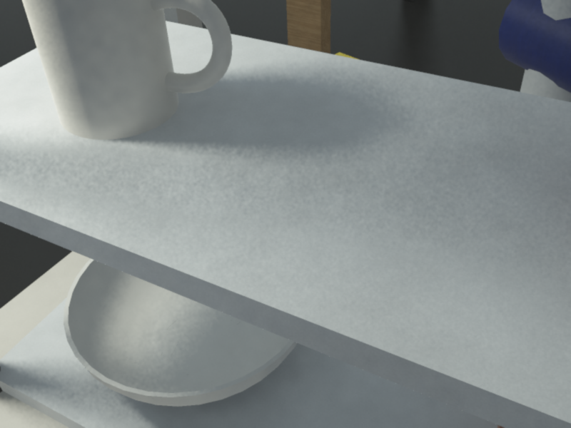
<question>How far is the mug at (119, 62) from me, looking through this camera?
1) 0.482 metres
2) 0.299 metres
3) 0.778 metres
4) 0.185 metres</question>
<answer>2)</answer>
<question>How far do you reckon the point at (41, 300) is from the mug at (119, 62)?
1) 0.299 metres
2) 0.147 metres
3) 1.240 metres
4) 0.609 metres</question>
<answer>1)</answer>
<question>Looking at this photo, what's the depth of the point at (41, 300)?
1) 0.528 metres
2) 0.335 metres</question>
<answer>1)</answer>
<question>Please tell me whether the point at (168, 86) or the point at (155, 311) is farther from the camera.
1) the point at (155, 311)
2) the point at (168, 86)</question>
<answer>1)</answer>
<question>At what distance from the camera does the point at (436, 64) appear?
1) 3.090 metres
2) 6.398 metres
3) 4.447 metres
4) 2.148 metres</question>
<answer>4)</answer>
